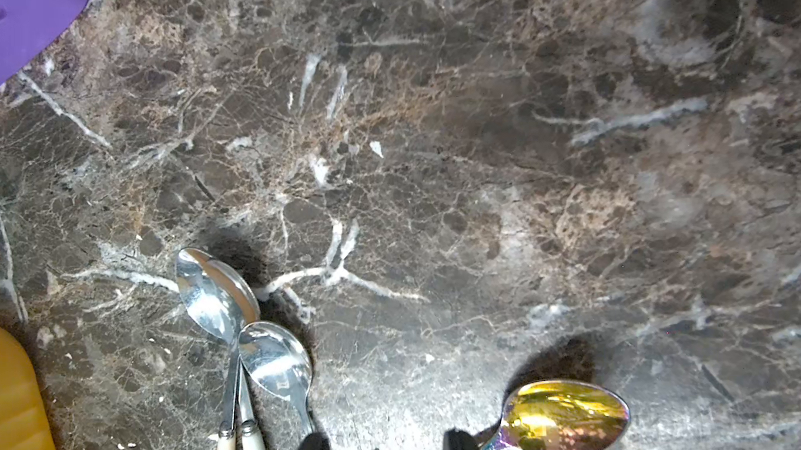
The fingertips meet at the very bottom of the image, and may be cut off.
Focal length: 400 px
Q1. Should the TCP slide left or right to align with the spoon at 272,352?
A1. left

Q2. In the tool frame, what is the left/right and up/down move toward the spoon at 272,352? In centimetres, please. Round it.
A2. 6 to the left, then 6 down

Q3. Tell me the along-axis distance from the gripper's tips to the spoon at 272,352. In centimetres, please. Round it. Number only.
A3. 9

